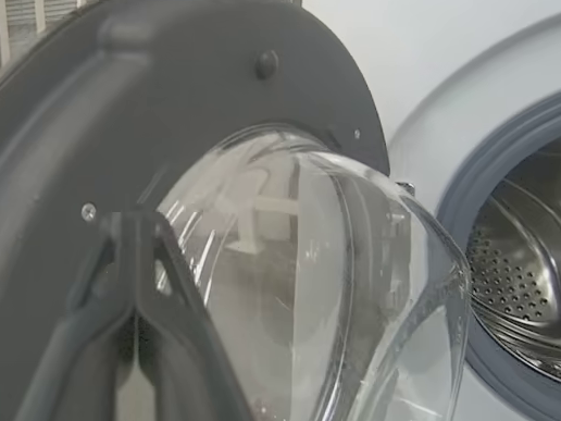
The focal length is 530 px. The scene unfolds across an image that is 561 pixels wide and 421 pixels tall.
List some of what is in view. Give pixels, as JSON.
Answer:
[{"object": "door", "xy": [3, 195]}]

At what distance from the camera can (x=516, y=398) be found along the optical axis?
603 millimetres

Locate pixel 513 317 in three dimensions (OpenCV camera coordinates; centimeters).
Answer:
(35.4, 16.6, 95.8)

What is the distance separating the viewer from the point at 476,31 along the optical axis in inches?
20.12

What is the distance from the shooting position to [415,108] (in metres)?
0.542

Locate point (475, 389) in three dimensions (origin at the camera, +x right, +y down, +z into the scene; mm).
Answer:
(189, 180, 607)

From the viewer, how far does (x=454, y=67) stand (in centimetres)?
52.4

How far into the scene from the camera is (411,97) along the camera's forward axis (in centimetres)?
54.0

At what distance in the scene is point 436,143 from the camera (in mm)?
561

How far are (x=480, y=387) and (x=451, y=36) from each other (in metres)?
0.347

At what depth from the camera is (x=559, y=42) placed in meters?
0.510

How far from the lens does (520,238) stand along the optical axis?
36.60 inches
